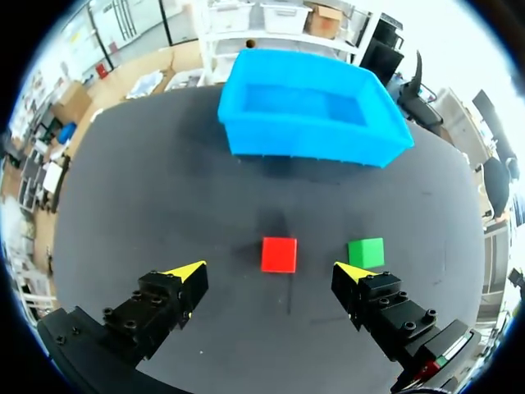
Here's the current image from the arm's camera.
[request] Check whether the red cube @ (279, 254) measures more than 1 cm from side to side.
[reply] Yes
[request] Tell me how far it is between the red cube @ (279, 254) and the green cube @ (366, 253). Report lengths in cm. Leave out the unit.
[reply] 9
